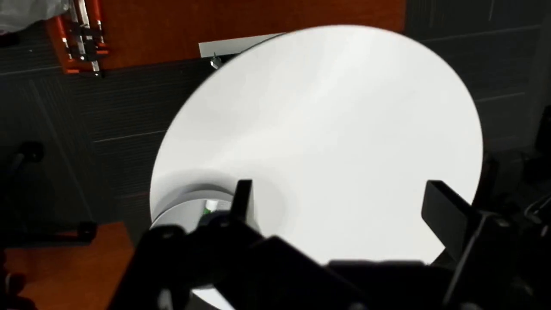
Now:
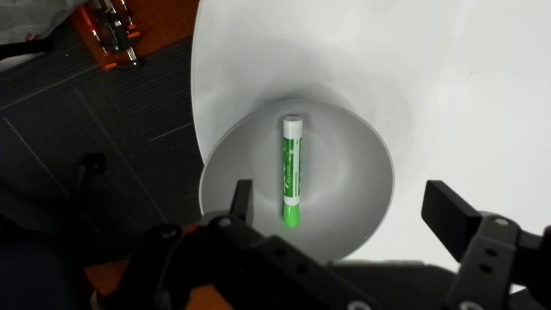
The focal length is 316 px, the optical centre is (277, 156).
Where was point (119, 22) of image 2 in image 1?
[90, 37]
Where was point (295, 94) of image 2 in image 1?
[219, 181]
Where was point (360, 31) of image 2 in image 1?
[263, 156]
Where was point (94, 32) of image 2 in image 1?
[64, 39]
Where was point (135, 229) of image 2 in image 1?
[58, 218]
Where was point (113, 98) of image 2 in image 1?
[67, 98]
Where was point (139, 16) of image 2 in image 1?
[111, 36]
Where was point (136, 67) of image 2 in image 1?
[97, 77]
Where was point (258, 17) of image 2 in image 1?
[206, 138]
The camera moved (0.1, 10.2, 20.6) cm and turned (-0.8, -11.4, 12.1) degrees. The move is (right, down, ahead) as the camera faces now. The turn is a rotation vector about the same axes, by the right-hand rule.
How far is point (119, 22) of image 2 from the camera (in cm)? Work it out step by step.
Same point in image 1: (90, 37)
Lens distortion: small
Corrected for the turn = (90, 37) rotated by (0.8, 11.4, -12.1) degrees = (147, 75)
Parallax in y = 75 - 22 = 53 px
Pixels from centre = 75 - 156 = -81 px
Depth = (focal length * move down - pixels from centre * move ahead) / parallax = (316 * 10.2 - (-81) * 20.6) / 53 = (3223.2 - (-1668.6)) / 53 = 4891.8 / 53 = 92.3 cm
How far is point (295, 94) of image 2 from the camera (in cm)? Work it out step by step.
Same point in image 1: (219, 181)
Lens distortion: small
Corrected for the turn = (219, 181) rotated by (0.8, 11.4, -12.1) degrees = (288, 181)
Parallax in y = 181 - 94 = 87 px
Pixels from centre = 181 - 156 = 25 px
Depth = (focal length * move down - pixels from centre * move ahead) / parallax = (316 * 10.2 - 25 * 20.6) / 87 = (3223.2 - 515) / 87 = 2708.2 / 87 = 31.1 cm
